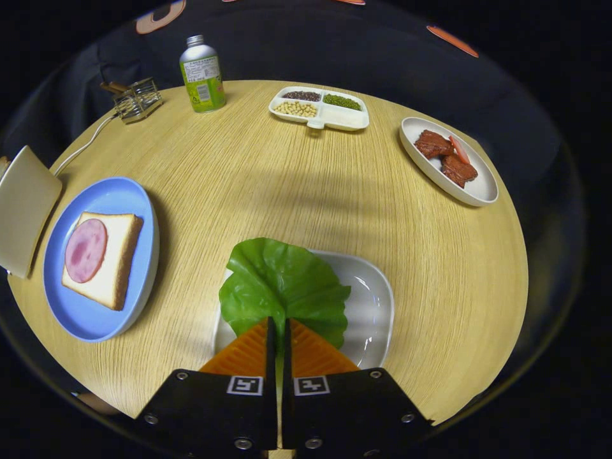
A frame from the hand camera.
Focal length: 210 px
* **depth of the spot at pixel <318, 156>:** 0.24 metres
* **depth order the spot at pixel <300, 336> vs the spot at pixel <371, 129> - farther:** the spot at pixel <371, 129>
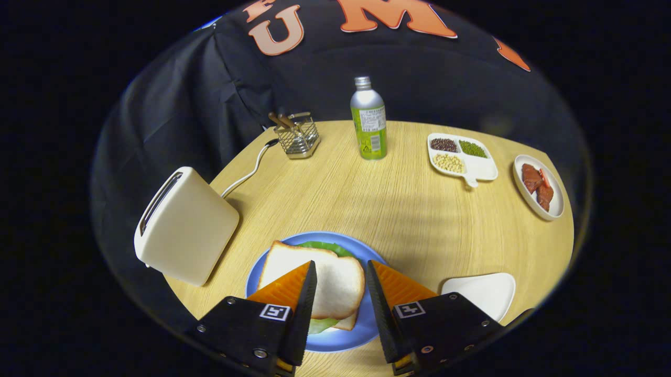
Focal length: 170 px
* **depth of the spot at pixel <230, 181>:** 0.45 metres
* **depth order the spot at pixel <408, 129> vs the spot at pixel <214, 200> - farther:** the spot at pixel <408, 129>
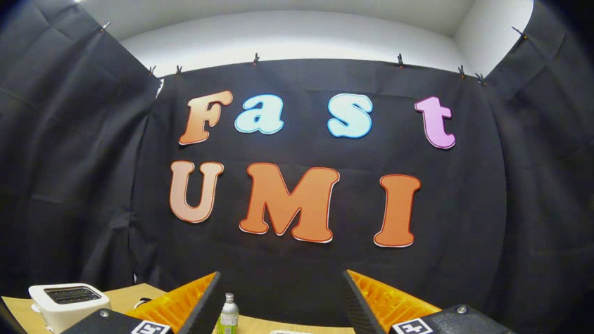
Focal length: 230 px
* **depth of the spot at pixel <464, 259>:** 0.68 metres
* **depth order the spot at pixel <181, 21> vs the spot at pixel <354, 67> - farther:** the spot at pixel <181, 21>
